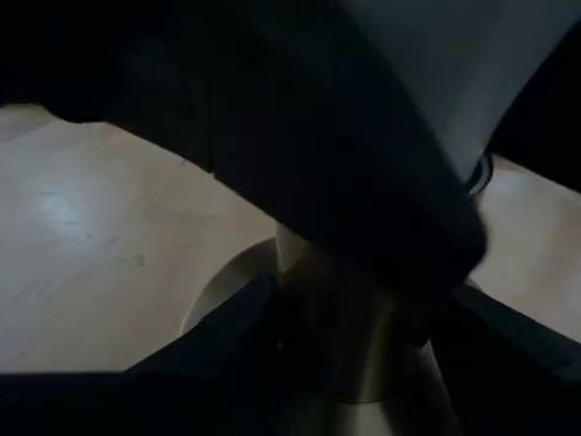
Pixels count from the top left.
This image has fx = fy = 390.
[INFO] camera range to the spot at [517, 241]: 23.0cm
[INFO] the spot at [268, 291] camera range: 9.1cm
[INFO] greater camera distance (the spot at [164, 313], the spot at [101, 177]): the spot at [101, 177]
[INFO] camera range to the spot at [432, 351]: 10.6cm
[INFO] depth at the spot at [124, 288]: 16.9cm
